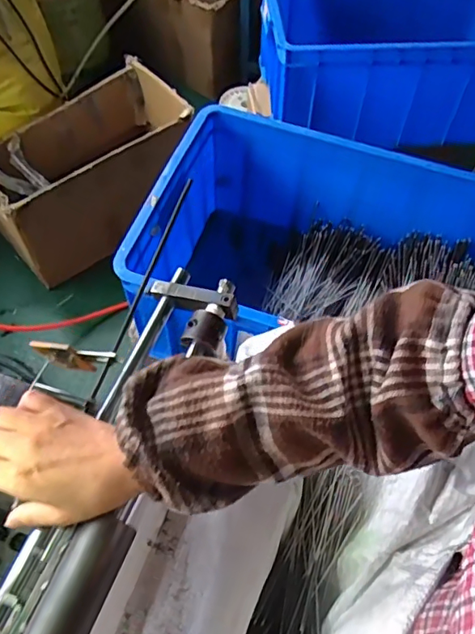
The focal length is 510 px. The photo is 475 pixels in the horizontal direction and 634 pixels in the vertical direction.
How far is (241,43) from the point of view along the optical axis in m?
1.712

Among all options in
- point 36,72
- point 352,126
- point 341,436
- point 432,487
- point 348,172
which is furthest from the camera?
point 36,72

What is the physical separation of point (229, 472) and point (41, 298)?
115.8cm

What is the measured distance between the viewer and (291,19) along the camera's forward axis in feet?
4.253

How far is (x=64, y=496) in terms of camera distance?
37.0 cm

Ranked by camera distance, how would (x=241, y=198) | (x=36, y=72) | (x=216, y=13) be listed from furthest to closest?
(x=216, y=13) → (x=36, y=72) → (x=241, y=198)

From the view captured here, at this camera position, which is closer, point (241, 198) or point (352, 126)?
point (241, 198)

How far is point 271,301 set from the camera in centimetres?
98.5

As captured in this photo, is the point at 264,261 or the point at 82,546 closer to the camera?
the point at 82,546

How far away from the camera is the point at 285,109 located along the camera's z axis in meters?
1.203

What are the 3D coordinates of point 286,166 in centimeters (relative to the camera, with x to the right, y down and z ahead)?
(9.2, -27.7, 101.0)

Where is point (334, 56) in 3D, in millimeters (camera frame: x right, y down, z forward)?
(194, -509, 1090)

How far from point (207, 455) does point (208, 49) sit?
1647 mm

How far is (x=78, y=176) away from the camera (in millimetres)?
1249

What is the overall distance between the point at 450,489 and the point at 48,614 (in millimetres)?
379

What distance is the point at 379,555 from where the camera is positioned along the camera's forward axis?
1.545ft

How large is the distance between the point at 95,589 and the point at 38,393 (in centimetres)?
16.1

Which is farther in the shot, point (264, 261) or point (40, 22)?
point (40, 22)

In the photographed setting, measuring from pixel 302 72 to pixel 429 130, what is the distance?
0.352m

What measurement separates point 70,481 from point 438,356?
0.274 meters

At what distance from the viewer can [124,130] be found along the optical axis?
1.541 meters

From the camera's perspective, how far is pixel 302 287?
98.5 centimetres

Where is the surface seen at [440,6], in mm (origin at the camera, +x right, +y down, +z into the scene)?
(456, -685, 1238)
